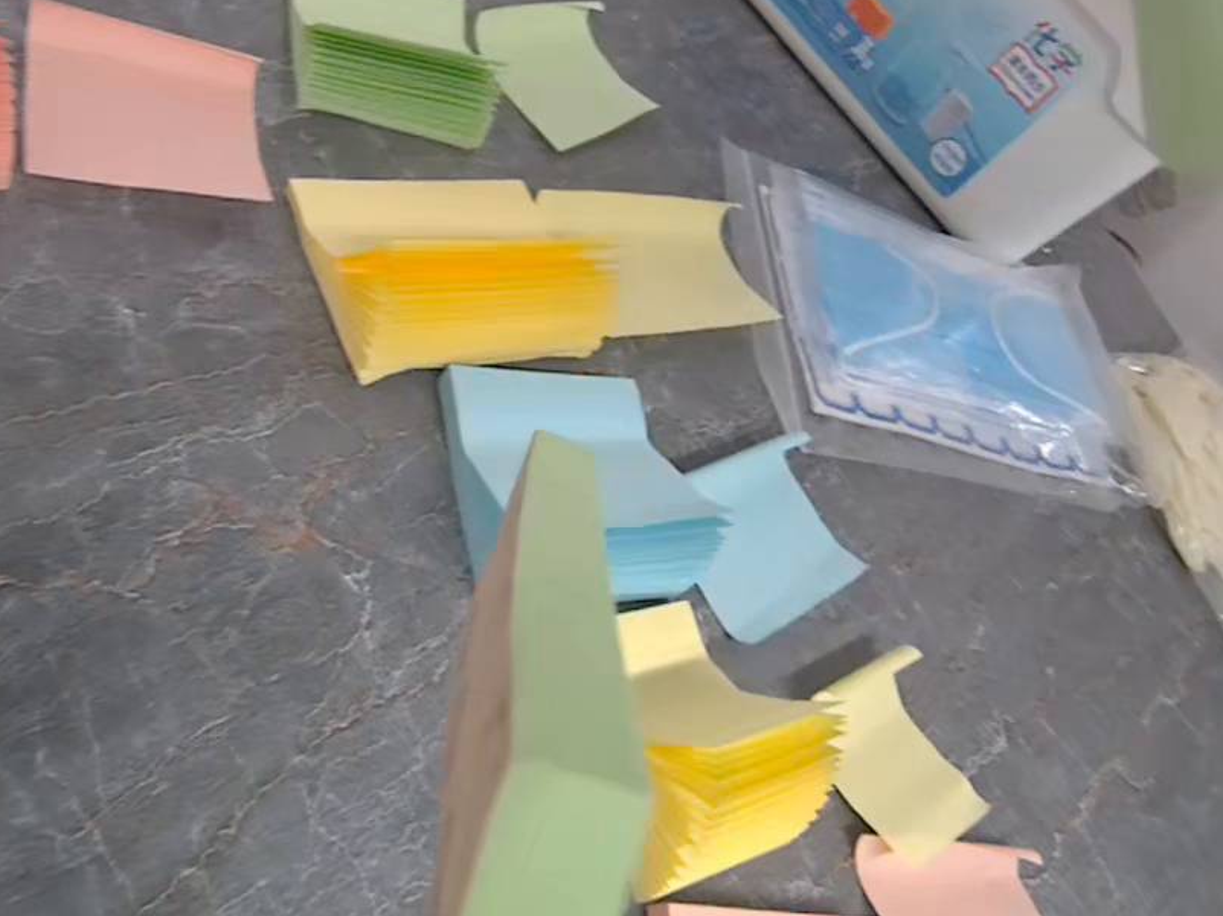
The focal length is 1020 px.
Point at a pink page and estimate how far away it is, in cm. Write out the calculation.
Location: (138, 102)
Edge pixels: (140, 186), (159, 31)
Apparent span = sqrt((159 - 140)^2 + (186 - 31)^2) = 156 px
Physical span: about 5.4 cm
Depth = focal length * physical span / apparent span = 1020 * 5.4 / 156 = 35.3 cm
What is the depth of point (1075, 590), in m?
0.457
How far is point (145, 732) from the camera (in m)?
0.251
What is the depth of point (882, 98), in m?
0.552
